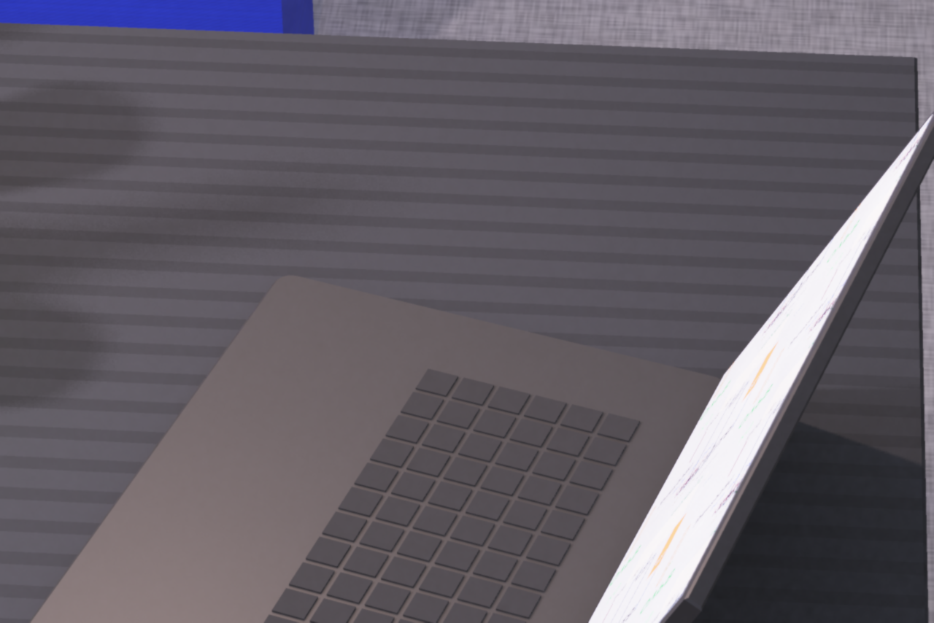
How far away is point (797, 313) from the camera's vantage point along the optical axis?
1650 millimetres

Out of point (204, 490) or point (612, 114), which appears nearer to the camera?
point (204, 490)

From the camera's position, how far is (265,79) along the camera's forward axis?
6.652 feet

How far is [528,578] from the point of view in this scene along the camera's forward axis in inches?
66.36

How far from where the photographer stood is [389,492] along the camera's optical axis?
1.735m

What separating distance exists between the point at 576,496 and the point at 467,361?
11.5cm

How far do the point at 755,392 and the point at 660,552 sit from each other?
0.095m

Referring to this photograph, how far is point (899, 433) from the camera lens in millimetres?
1783

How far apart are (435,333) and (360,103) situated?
0.222 m

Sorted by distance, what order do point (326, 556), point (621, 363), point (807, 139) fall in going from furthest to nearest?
point (807, 139) → point (621, 363) → point (326, 556)

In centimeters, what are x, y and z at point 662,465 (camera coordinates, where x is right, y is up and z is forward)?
(9.4, -7.4, 174.8)

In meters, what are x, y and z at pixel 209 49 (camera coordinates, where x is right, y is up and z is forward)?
(-0.145, 0.147, 2.051)

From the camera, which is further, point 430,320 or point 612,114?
point 612,114

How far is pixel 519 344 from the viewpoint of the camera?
182.2 cm

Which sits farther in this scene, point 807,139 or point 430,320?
point 807,139

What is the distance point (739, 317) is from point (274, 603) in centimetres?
31.7

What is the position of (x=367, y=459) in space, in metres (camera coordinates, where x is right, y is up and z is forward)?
(-0.048, -0.071, 1.754)

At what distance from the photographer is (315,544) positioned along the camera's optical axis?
170.6cm

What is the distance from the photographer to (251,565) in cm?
169.7

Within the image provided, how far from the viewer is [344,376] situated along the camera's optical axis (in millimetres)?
1804

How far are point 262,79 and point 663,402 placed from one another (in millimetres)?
364

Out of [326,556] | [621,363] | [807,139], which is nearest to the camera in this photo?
[326,556]

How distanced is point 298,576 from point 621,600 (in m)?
0.178
